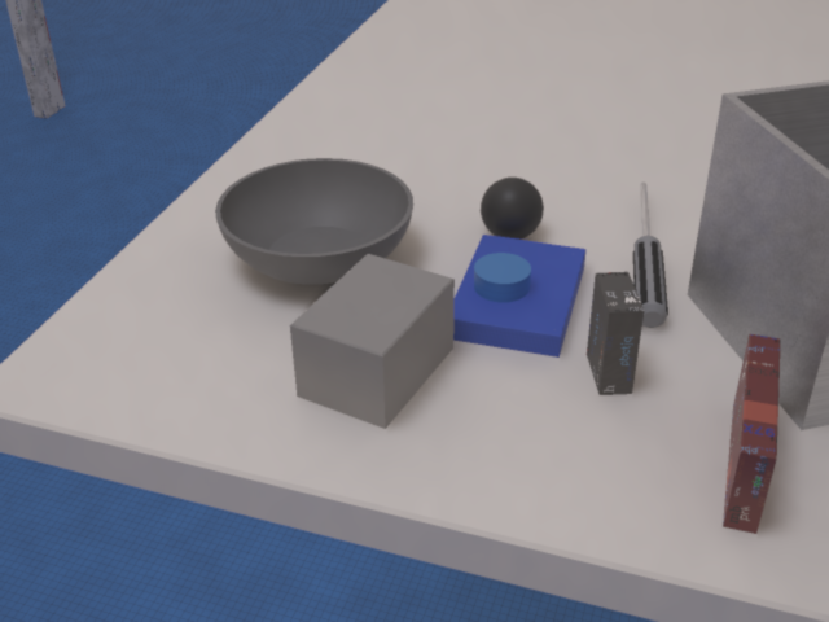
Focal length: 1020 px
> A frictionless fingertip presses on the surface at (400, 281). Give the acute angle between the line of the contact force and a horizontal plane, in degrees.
90 deg
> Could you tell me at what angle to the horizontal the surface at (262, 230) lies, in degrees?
41 deg
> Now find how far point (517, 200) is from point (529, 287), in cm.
7 cm
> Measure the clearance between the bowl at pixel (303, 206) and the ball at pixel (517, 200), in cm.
5 cm
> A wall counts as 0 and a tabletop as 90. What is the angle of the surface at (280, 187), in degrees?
24 deg
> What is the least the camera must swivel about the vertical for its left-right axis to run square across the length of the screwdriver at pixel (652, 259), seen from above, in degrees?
9 deg
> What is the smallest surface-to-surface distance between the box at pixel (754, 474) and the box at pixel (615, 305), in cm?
5 cm
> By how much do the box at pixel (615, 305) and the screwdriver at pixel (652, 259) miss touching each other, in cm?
3 cm
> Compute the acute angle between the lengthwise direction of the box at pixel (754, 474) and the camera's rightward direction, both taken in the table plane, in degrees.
73 deg
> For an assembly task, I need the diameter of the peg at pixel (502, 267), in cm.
3 cm
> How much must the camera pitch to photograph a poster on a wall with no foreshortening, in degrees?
36 deg
